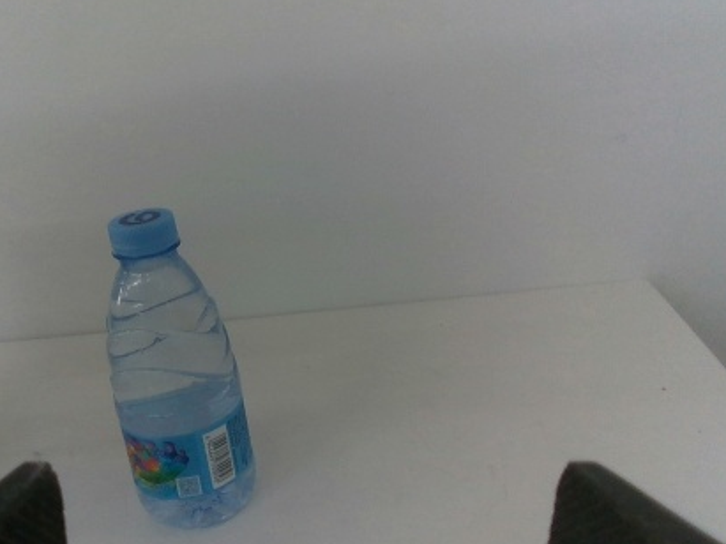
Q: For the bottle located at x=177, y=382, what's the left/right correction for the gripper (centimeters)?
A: left 5.0
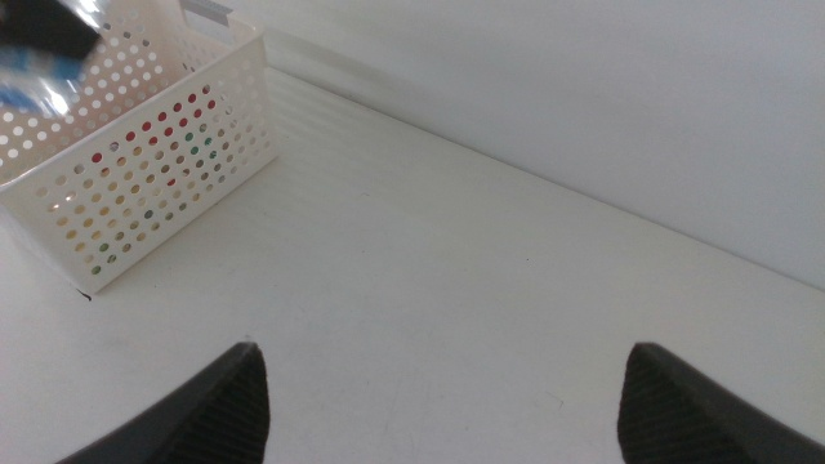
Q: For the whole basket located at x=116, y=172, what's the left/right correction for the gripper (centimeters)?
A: left 24.6
